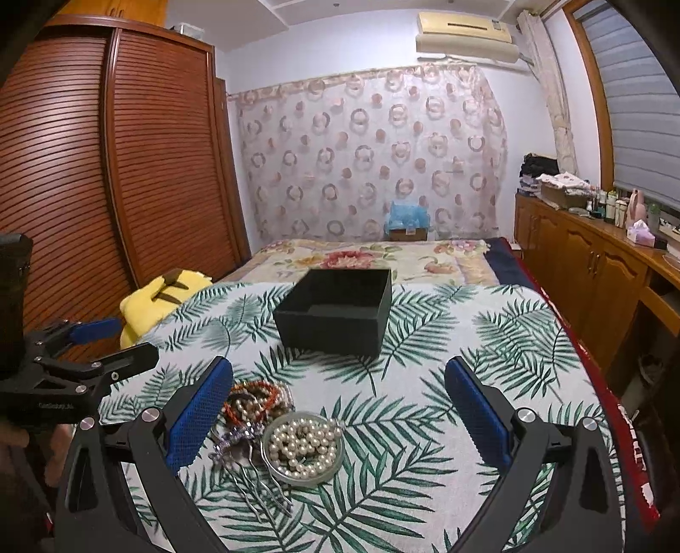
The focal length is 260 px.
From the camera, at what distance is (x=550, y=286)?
51.91 inches

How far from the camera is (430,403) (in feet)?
0.738

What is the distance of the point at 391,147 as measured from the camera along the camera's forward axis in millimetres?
1876

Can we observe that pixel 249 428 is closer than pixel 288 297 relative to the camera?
Yes

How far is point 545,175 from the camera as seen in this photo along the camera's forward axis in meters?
1.250

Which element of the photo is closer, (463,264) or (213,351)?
(213,351)

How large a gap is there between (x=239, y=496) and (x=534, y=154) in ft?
7.858

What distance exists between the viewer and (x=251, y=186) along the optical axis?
2.240 metres

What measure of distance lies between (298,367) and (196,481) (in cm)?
17.7

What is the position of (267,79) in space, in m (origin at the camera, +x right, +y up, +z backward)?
(-0.649, 1.884, -1.756)

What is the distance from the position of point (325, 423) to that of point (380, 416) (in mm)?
54

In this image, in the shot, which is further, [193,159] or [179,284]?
[193,159]

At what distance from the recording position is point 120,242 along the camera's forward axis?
71.9 centimetres

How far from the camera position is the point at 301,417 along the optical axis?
0.213 meters

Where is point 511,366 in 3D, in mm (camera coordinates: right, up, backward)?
(194, -88, -239)

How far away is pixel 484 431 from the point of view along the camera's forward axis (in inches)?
2.68

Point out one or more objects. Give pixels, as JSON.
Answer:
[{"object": "open black square box", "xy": [336, 313]}]

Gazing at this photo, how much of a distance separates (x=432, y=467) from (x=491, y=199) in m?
2.211
